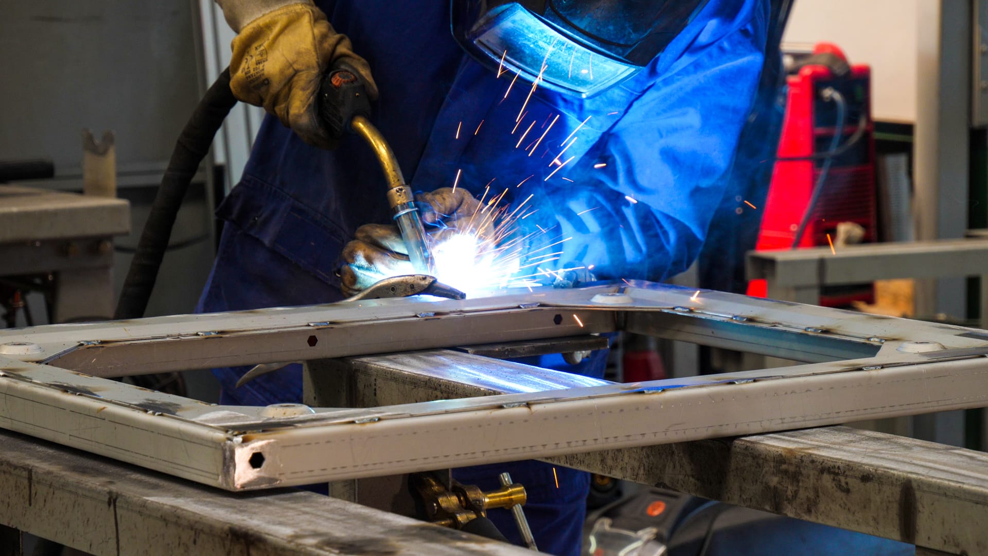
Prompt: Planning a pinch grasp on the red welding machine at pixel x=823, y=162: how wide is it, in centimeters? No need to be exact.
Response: about 26 cm

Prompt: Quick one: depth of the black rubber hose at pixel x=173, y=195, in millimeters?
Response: about 2064 mm

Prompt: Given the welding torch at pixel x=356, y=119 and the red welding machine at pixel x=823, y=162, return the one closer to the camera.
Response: the welding torch

